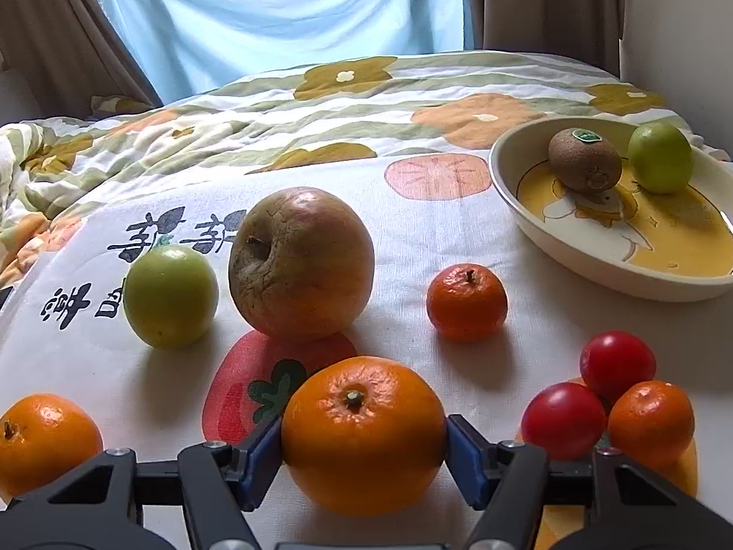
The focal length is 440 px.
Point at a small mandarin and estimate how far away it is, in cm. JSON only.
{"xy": [467, 302], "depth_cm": 19.4}
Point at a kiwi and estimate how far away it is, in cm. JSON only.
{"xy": [586, 159], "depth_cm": 24.7}
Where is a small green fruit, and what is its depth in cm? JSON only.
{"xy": [660, 157], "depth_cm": 24.2}
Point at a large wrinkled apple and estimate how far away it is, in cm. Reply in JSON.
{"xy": [302, 264], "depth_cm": 18.1}
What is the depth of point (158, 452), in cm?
19.2
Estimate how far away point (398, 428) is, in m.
0.117
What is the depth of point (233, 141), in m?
0.926
